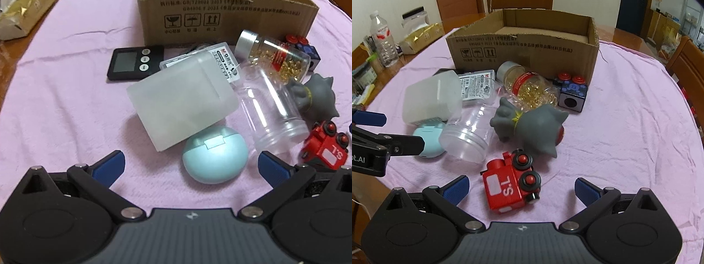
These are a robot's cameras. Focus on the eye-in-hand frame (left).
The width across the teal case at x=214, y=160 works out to 6 cm.
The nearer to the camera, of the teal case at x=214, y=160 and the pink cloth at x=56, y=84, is the teal case.
